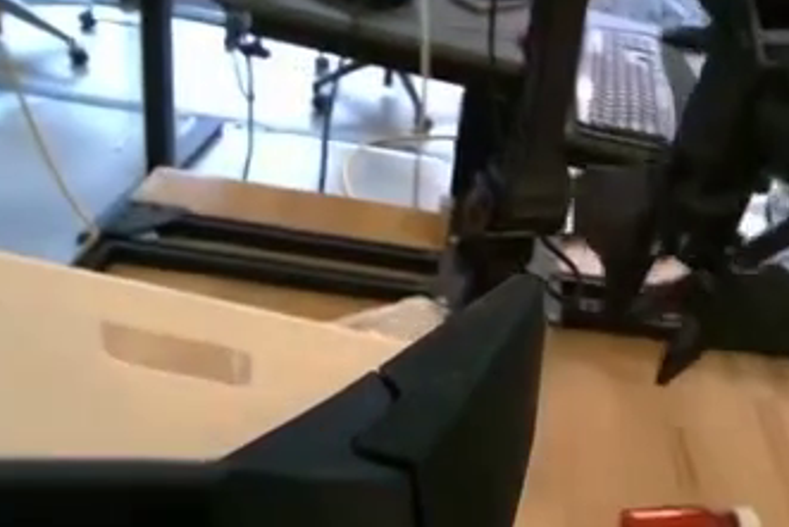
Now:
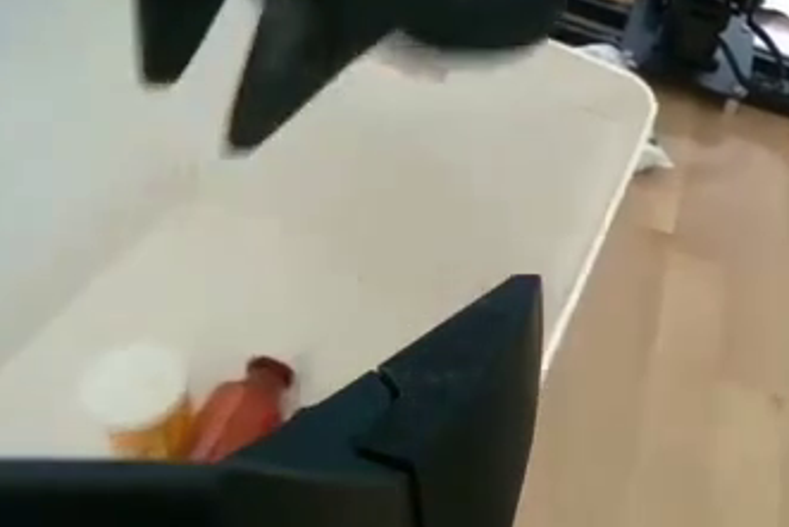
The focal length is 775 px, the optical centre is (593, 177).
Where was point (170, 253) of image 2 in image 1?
out of view
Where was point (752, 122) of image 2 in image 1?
[572, 345]
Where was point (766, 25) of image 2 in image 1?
[568, 248]
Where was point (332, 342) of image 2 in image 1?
out of view
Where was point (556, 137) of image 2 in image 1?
hidden
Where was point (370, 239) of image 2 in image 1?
out of view
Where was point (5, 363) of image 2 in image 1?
out of view
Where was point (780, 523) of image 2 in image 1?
out of view
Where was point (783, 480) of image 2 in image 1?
out of view
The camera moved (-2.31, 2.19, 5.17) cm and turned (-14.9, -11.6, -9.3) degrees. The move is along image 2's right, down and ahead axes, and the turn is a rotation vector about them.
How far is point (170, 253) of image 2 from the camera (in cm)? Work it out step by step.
Match in image 1: out of view, so can't triangulate
Depth by eye: about 48.1 cm
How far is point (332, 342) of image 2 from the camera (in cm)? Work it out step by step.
Match in image 1: out of view, so can't triangulate
Depth by eye: about 46.9 cm
